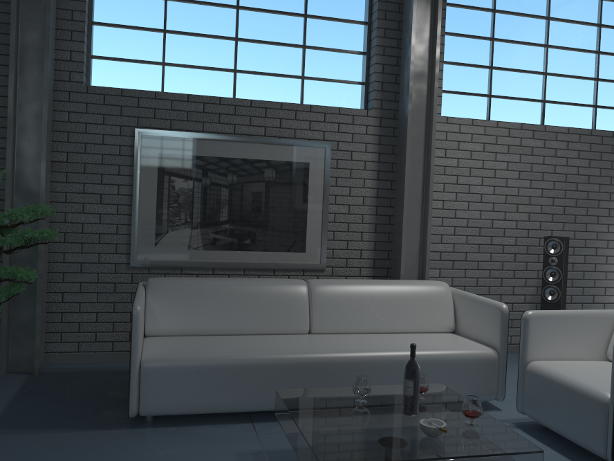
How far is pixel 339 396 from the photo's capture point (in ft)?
9.75

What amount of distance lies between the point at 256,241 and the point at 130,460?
2.15 metres

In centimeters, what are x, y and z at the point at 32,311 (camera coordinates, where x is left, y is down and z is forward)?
(186, 55, 422)

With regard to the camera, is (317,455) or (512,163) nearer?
(317,455)

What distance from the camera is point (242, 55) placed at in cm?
486

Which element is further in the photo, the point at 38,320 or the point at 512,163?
the point at 512,163

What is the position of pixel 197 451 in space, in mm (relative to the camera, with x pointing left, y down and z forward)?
(531, 1072, 3011)

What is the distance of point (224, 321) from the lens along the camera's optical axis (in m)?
3.92

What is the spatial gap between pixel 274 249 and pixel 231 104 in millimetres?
1155

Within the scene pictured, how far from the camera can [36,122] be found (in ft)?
13.7

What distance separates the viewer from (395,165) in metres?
5.00

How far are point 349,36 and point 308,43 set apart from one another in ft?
1.17

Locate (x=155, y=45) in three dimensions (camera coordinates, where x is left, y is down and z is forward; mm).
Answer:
(1158, -1418, 4708)

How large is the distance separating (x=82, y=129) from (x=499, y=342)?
3205 mm

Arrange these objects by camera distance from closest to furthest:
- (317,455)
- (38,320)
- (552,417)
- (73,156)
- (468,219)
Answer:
(317,455)
(552,417)
(38,320)
(73,156)
(468,219)

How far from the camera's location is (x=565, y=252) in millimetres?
4879

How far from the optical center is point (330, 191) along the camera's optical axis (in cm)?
488

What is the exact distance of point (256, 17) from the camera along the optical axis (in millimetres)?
4874

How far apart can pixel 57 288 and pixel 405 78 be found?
3.03 metres

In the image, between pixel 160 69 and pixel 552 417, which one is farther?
pixel 160 69

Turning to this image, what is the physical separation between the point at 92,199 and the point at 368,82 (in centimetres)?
237

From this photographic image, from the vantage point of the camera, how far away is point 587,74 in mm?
5598

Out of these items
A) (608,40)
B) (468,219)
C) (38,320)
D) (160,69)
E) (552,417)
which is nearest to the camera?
(552,417)
